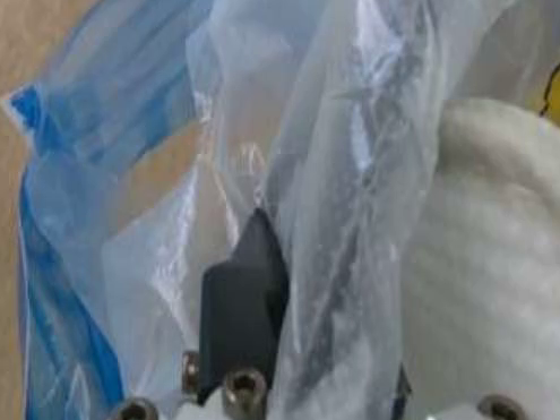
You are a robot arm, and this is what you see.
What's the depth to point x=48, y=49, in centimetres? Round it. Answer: 53
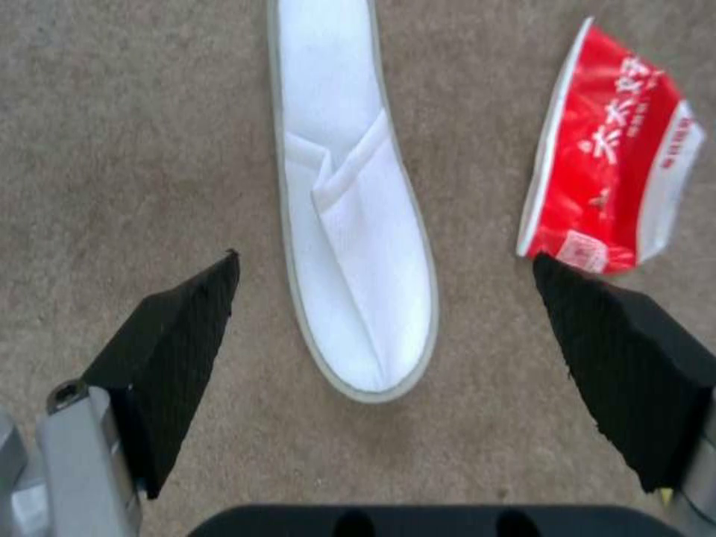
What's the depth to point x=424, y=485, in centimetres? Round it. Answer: 30
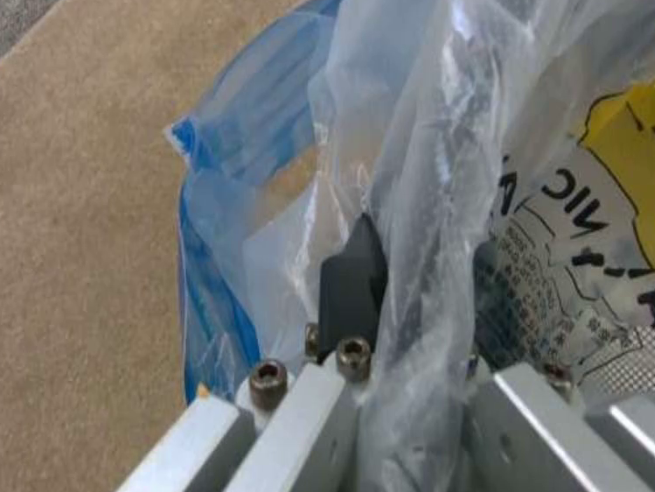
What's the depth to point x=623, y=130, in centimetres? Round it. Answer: 19
